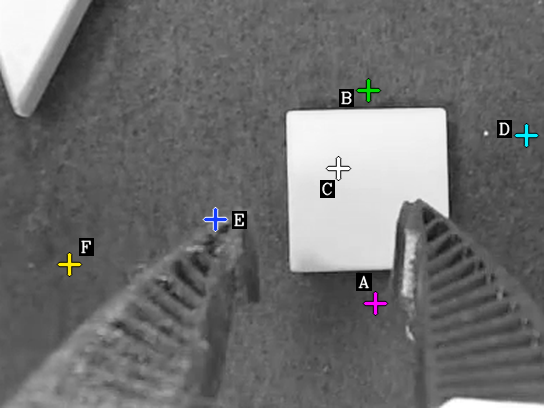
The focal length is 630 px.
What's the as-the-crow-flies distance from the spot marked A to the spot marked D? About 0.052 metres.
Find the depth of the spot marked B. About 0.145 metres.
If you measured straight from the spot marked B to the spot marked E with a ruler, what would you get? About 0.046 metres.
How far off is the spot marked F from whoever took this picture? About 0.151 metres.
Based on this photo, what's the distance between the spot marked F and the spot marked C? About 0.065 metres.
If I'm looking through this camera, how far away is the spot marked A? About 0.148 metres.
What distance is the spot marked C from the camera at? About 0.139 metres.
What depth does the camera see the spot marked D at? About 0.144 metres.
